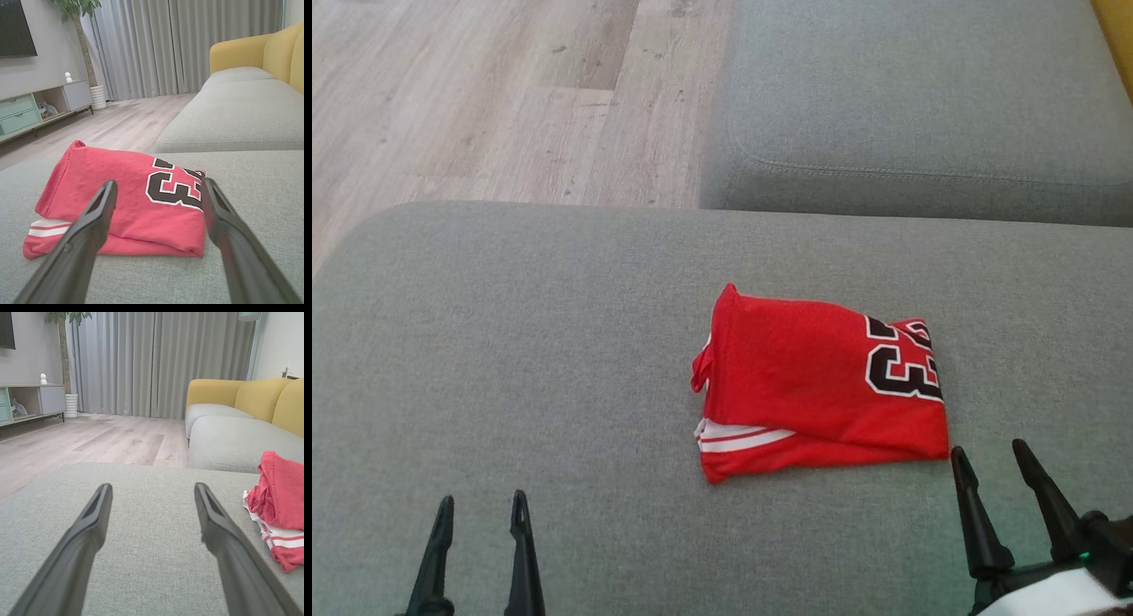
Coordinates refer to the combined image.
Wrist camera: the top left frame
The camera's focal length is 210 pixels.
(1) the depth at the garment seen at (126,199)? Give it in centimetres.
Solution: 24.6
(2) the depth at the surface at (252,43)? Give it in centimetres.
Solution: 237.6
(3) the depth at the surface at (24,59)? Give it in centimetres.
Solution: 256.3
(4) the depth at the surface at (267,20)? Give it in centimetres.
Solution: 299.0
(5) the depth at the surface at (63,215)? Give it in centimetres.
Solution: 24.5
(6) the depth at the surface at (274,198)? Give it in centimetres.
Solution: 25.2
